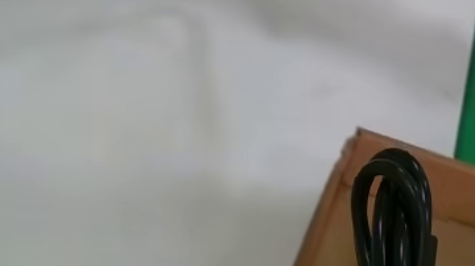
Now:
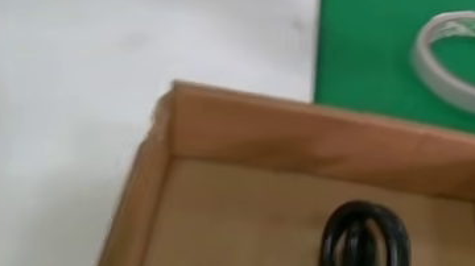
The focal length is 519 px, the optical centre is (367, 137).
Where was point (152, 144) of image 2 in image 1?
[336, 172]
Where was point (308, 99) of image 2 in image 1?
[452, 156]
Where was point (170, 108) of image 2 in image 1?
[352, 147]
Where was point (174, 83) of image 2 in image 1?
[358, 129]
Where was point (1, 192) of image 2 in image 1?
[221, 189]
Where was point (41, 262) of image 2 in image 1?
[242, 245]
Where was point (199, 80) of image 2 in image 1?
[366, 128]
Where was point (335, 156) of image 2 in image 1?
[470, 205]
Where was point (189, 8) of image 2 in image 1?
[363, 69]
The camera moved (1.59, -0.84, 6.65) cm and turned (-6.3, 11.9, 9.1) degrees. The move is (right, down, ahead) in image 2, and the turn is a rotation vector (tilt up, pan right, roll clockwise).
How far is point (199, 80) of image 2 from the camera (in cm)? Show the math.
In image 1: (366, 128)
Lens distortion: small
Corrected for the turn = (366, 128) rotated by (6.3, -11.9, -9.1) degrees = (250, 79)
Disparity in x = 250 - 199 = 51 px
Pixels from centre = 250 - 367 = -117 px
Depth = (focal length · move right - pixels from centre · move ahead) / disparity = (519 · 1.59 - (-117) · 6.65) / 51 = (825.21 - (-778.05)) / 51 = 1603.26 / 51 = 31.4 cm
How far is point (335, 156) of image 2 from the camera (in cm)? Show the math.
In image 1: (470, 205)
Lens distortion: small
Corrected for the turn = (470, 205) rotated by (6.3, -11.9, -9.1) degrees = (366, 139)
Disparity in x = 366 - 335 = 31 px
Pixels from centre = 366 - 367 = -1 px
Depth = (focal length · move right - pixels from centre · move ahead) / disparity = (519 · 1.59 - (-1) · 6.65) / 31 = (825.21 - (-6.65)) / 31 = 831.86 / 31 = 26.8 cm
